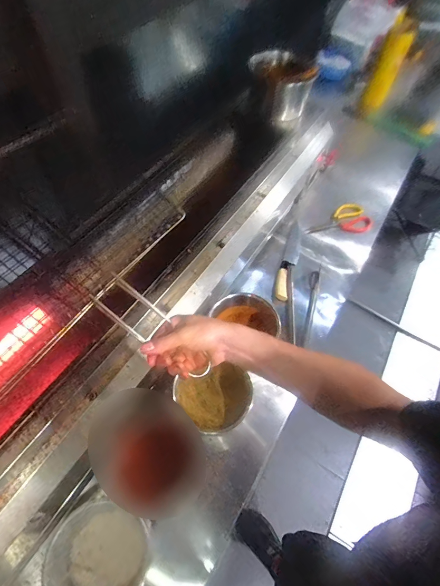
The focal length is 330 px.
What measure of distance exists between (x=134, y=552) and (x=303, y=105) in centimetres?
115.6

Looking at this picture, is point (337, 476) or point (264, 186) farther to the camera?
point (337, 476)

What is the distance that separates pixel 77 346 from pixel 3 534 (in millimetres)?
372

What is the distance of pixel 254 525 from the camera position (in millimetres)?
1125

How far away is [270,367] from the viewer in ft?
1.453

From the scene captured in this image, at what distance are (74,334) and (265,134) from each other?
80.3cm

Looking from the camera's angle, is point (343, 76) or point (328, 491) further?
point (343, 76)

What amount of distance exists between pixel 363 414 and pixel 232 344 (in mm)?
184

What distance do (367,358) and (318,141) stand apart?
1025 mm

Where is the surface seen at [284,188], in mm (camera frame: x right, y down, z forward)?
(207, -334, 1057)

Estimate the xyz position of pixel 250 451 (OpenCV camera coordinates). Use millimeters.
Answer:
(114, 596, 1240)

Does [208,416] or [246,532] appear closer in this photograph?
[208,416]

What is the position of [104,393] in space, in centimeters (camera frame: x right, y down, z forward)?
(-19.5, 17.0, 55.5)

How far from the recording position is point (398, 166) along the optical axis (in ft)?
5.337

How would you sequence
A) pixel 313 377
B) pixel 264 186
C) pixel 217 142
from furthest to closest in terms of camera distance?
pixel 217 142 → pixel 264 186 → pixel 313 377

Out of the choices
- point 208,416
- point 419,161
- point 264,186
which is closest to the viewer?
point 208,416

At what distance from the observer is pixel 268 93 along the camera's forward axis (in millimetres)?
948

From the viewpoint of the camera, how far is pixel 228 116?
1.021m

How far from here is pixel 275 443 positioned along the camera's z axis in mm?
1250

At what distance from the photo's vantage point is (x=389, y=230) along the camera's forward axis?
1666 mm

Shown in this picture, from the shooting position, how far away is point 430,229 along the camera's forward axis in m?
1.653

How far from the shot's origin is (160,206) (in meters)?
0.536

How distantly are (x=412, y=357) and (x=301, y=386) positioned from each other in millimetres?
1372
